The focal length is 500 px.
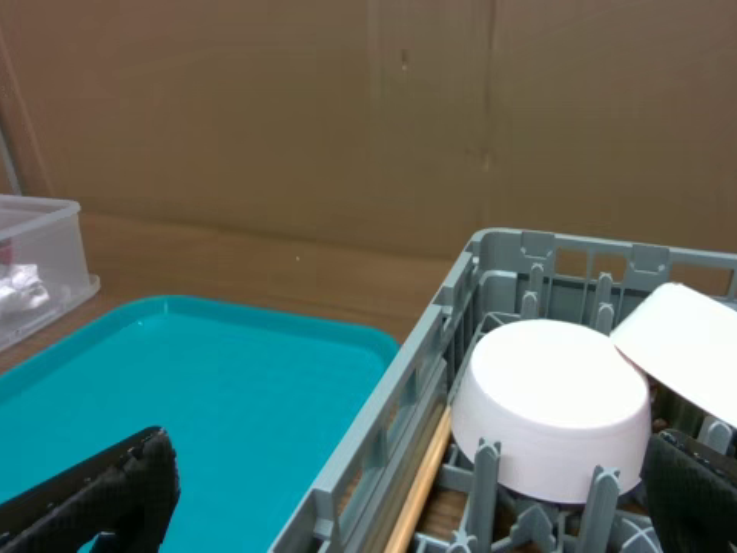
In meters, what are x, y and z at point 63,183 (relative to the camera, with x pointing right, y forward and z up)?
(-0.524, 0.902, 0.161)

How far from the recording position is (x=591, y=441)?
234 millimetres

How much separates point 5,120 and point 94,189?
0.658 ft

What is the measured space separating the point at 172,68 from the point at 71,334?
0.398 meters

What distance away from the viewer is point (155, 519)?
91 mm

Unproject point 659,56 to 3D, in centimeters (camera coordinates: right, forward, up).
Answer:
(29.1, 47.0, 22.0)

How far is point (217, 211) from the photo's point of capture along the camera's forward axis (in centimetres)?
78.0

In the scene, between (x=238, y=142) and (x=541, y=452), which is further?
(x=238, y=142)

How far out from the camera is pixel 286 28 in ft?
2.026

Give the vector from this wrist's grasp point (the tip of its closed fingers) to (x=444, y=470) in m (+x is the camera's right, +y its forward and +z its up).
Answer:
(0.040, 0.214, -0.087)

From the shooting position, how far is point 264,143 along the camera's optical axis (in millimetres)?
697

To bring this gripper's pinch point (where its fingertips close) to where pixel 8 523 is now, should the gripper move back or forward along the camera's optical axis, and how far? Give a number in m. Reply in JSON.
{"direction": "back", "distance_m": 0.031}

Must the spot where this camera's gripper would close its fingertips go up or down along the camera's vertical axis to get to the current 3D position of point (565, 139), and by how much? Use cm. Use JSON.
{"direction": "up", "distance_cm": 18.7}

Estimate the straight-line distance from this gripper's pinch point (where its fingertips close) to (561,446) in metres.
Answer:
0.174

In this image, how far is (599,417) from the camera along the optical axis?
0.776 ft

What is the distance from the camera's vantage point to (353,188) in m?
0.666

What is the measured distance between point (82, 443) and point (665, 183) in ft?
1.918

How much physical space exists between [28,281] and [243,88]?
0.347m

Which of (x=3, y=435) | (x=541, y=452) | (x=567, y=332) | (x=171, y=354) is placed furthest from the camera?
(x=171, y=354)

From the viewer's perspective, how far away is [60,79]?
0.808 meters

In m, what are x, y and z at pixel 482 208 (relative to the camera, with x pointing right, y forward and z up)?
(0.142, 0.605, 0.084)

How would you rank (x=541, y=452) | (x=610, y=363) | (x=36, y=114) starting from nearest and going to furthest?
(x=541, y=452)
(x=610, y=363)
(x=36, y=114)

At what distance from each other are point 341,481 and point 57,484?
145 mm

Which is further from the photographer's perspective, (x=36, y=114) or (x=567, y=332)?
(x=36, y=114)

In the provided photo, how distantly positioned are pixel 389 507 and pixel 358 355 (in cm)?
20.6

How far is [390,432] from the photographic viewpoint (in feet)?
0.842
